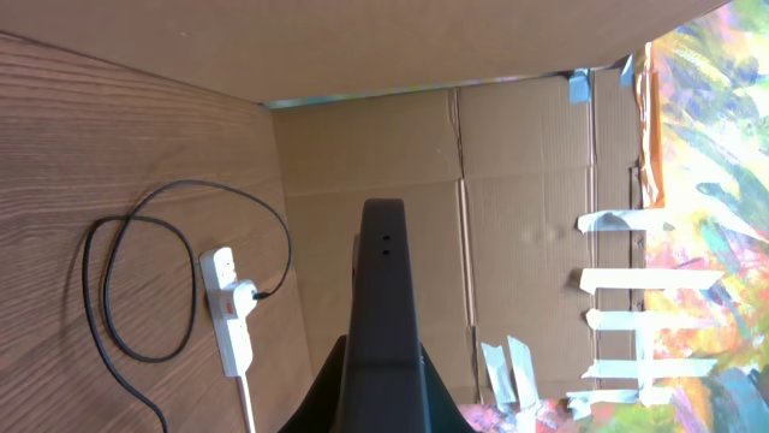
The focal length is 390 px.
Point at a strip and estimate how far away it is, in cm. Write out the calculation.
Pixel: (607, 278)
Endpoints: (580, 281), (715, 281)
Size in pixels = 715 - 580 = 135 px
Real size ≈ 32.5 cm
Distance = focal length × real size / size in pixels = 390 × 32.5 / 135 = 93.9 cm
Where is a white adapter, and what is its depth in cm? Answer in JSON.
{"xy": [231, 294], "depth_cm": 58.1}
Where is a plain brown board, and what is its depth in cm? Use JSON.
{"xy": [262, 49], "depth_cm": 47.6}
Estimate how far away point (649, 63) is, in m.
0.853
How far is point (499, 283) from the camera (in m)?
0.969
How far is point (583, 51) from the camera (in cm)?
68.2
